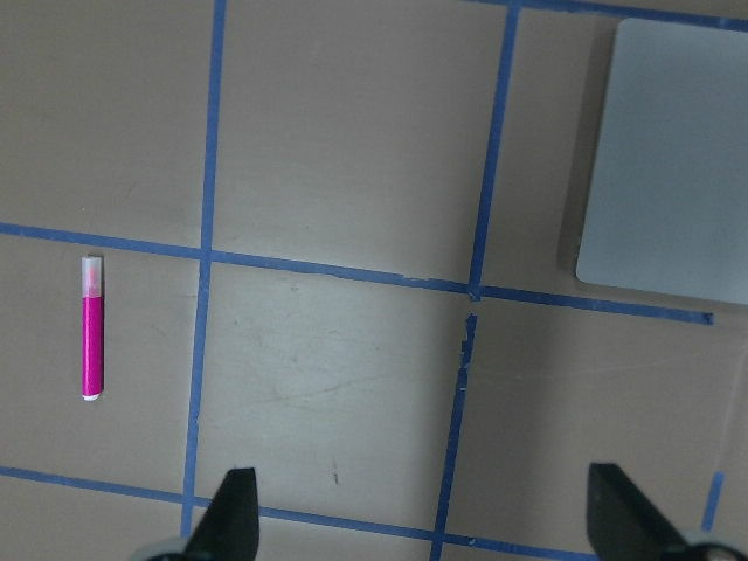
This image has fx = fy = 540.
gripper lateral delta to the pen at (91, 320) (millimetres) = 274 to the left
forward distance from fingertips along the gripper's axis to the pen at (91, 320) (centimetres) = 33.0
